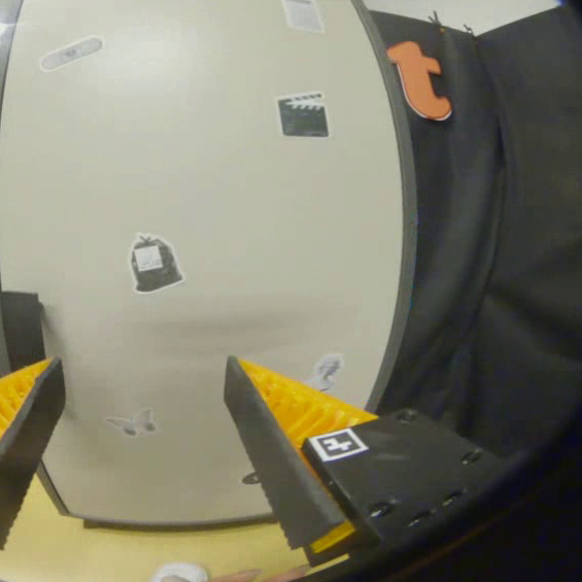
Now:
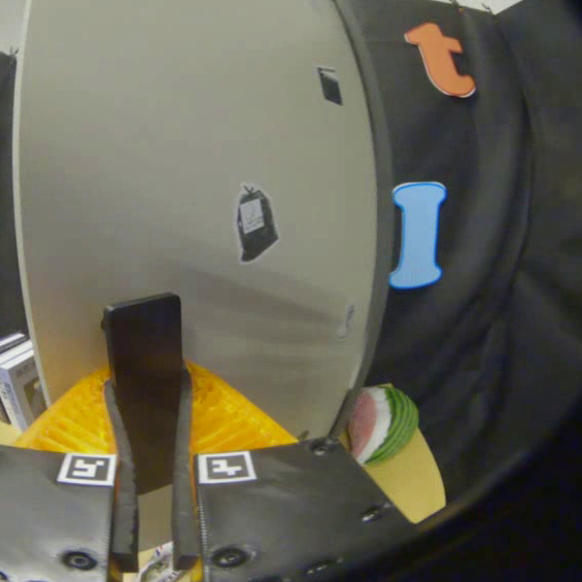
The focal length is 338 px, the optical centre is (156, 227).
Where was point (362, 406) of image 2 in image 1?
hidden
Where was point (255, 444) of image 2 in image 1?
on the gripper
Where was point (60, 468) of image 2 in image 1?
on the gripper
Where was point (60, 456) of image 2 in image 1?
on the gripper
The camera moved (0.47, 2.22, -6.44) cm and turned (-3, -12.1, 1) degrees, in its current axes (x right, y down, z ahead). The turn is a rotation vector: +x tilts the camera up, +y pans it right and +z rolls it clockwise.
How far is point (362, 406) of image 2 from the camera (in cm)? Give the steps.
Same point in image 1: hidden, so can't triangulate
Depth ≈ 39.7 cm
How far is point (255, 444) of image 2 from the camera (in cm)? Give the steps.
Same point in image 1: it moves with the camera, so can't triangulate
Depth ≈ 7.9 cm
